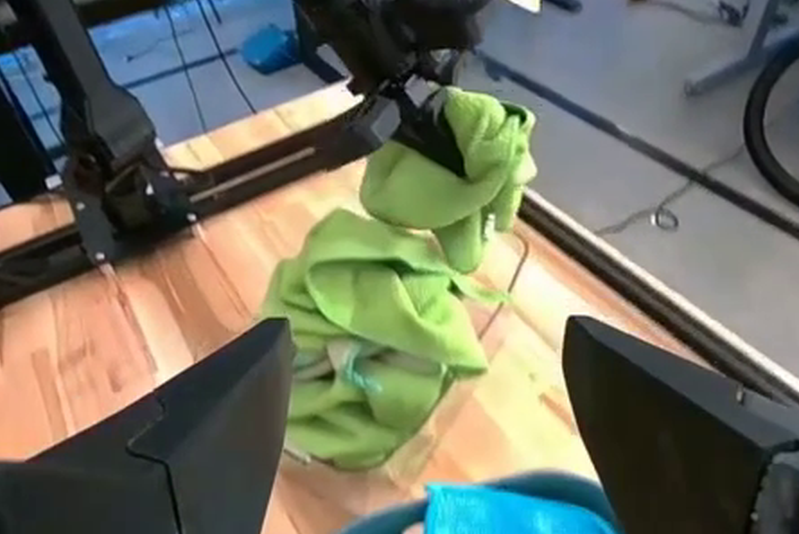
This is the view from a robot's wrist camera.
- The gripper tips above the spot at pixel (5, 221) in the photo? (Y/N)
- N.
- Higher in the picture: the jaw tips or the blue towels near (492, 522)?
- In the picture, the jaw tips appear higher than the blue towels near (492, 522).
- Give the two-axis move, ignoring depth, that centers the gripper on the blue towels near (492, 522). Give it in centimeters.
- Go 5.0cm to the right and 19.8cm down.
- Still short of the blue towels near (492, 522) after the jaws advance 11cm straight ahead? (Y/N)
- Y.
